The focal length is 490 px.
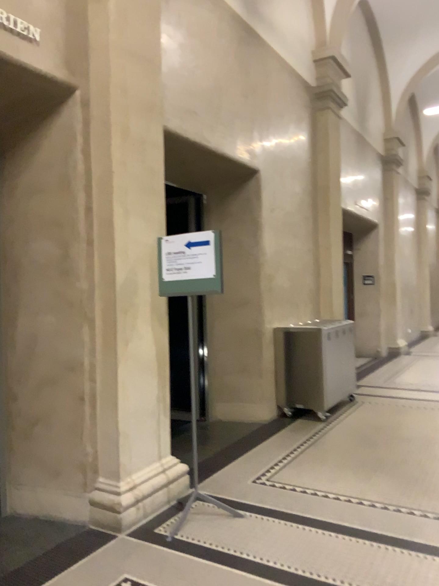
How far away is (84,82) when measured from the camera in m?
3.08

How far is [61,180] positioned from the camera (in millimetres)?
3086

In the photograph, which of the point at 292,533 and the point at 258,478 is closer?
the point at 292,533

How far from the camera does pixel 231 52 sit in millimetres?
4785

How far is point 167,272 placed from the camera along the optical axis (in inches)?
124

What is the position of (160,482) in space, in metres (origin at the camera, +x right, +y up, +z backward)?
(-0.40, -1.27, -3.22)

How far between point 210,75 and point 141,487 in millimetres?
3491

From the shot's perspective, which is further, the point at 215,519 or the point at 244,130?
the point at 244,130

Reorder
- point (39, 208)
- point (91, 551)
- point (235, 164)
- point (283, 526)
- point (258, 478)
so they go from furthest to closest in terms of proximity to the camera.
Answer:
point (235, 164), point (258, 478), point (39, 208), point (283, 526), point (91, 551)

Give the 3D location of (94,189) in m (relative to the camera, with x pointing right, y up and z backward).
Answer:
(-0.81, 0.64, -3.09)

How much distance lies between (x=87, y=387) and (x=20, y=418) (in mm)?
528

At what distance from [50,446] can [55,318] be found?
0.83 metres

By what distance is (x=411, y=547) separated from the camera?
2.66 metres

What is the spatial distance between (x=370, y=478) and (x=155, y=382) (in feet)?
5.79

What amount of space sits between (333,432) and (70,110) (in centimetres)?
369

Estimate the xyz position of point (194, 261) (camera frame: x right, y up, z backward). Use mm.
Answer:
(-165, 192, -3078)

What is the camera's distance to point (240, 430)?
4992 millimetres

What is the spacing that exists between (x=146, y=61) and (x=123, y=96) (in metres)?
0.35

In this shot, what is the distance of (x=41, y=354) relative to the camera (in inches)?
123

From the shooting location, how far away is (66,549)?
2.72m

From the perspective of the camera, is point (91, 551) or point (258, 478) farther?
point (258, 478)

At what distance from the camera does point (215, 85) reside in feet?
14.7

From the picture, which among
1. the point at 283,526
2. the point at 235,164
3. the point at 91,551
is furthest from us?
the point at 235,164
